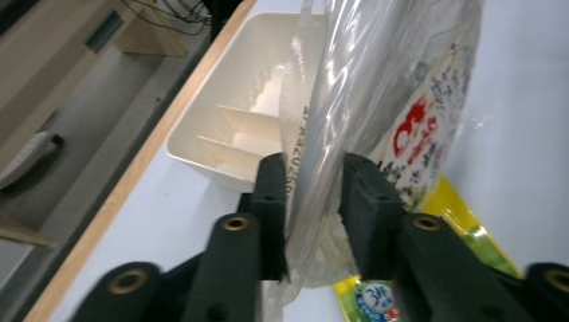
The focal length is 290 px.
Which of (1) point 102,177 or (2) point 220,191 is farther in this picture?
(1) point 102,177

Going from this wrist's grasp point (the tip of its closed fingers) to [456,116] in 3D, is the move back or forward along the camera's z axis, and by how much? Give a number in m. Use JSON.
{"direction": "forward", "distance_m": 0.068}

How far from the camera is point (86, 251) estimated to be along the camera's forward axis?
0.417 metres

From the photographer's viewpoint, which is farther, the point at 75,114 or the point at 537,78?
the point at 75,114

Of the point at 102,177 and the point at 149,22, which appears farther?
the point at 149,22

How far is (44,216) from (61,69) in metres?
0.690

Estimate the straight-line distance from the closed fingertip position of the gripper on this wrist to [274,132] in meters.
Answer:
0.257

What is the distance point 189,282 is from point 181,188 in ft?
1.167

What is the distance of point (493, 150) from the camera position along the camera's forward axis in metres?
0.302

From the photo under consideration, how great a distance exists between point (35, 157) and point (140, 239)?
1.546m

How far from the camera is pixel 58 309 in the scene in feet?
1.194

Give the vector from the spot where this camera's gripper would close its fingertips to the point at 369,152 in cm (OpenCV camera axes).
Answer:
(2.5, -1.1, 0.6)

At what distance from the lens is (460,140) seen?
31.7cm

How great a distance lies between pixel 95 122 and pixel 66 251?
71.0 cm

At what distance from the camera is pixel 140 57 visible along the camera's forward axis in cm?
178.8

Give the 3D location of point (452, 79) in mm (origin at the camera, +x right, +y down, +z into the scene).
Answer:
(94, -46, 163)

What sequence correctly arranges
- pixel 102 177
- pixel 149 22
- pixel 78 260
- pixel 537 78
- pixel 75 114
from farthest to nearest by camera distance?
pixel 75 114 → pixel 149 22 → pixel 102 177 → pixel 78 260 → pixel 537 78

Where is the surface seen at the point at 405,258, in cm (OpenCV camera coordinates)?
(2.7, 2.2, 6.6)

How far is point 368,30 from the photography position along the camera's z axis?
9.1 cm

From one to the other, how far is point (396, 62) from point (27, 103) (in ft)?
4.713

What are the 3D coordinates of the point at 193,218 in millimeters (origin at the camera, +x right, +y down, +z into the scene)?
(-116, 73, 371)

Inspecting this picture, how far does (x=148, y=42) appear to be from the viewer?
1.656m

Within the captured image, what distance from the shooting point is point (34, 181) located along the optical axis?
1491mm

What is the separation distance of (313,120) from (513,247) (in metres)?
0.266

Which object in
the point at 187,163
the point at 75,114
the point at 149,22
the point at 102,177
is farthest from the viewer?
the point at 75,114

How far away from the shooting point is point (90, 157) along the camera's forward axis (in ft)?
4.772

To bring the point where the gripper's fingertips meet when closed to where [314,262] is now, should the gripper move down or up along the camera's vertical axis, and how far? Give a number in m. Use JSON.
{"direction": "down", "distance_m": 0.031}
